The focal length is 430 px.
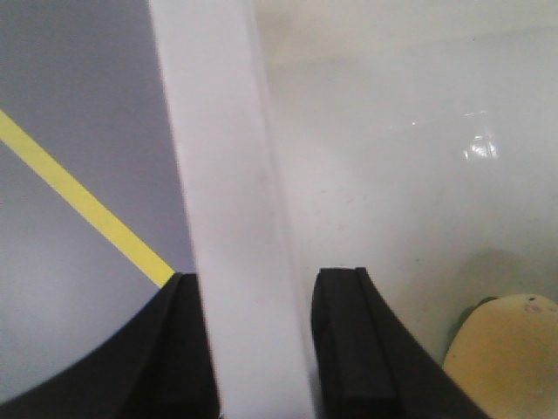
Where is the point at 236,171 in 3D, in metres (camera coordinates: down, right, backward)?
(-0.003, -0.006, -0.076)

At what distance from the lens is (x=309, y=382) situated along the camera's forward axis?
7.7 centimetres

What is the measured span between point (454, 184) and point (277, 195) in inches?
9.97

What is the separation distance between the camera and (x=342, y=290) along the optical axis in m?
0.097

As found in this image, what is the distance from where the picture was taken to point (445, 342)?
278mm

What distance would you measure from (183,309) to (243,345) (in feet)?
0.082

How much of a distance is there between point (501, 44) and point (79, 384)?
0.327 metres

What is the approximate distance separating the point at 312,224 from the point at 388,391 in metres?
0.208

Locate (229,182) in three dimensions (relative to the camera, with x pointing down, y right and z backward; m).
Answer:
(-0.001, -0.007, -0.075)

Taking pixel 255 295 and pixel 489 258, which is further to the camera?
pixel 489 258

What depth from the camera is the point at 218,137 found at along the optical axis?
76 millimetres

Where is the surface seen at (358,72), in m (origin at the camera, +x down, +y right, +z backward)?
(-0.077, 0.059, -0.282)

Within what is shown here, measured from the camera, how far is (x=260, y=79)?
0.255 ft

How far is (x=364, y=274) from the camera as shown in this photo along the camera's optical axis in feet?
0.341

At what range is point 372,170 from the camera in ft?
0.937

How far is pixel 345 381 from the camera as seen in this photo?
72 mm

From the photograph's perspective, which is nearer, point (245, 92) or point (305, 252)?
point (245, 92)

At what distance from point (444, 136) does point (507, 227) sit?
7.7 cm

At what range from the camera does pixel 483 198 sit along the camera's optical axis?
11.78 inches

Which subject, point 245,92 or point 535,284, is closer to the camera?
point 245,92

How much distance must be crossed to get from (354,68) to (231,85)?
222mm
